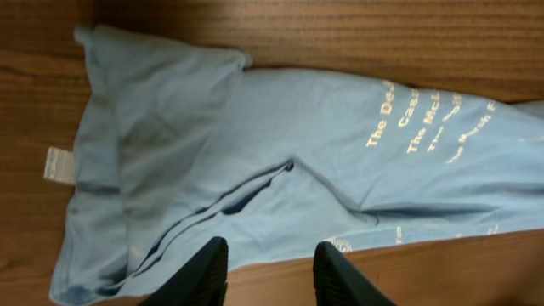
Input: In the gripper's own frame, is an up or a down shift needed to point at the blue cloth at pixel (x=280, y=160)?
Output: Down
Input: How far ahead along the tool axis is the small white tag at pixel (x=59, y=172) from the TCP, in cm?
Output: 9.3cm
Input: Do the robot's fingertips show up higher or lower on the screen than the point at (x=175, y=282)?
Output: Higher
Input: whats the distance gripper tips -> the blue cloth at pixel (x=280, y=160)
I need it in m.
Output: 0.112m
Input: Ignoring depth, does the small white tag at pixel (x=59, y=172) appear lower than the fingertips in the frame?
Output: No
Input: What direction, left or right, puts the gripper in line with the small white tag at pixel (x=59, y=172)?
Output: Left
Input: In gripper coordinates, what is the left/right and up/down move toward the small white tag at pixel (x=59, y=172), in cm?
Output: Left: 14.7cm, down: 2.3cm
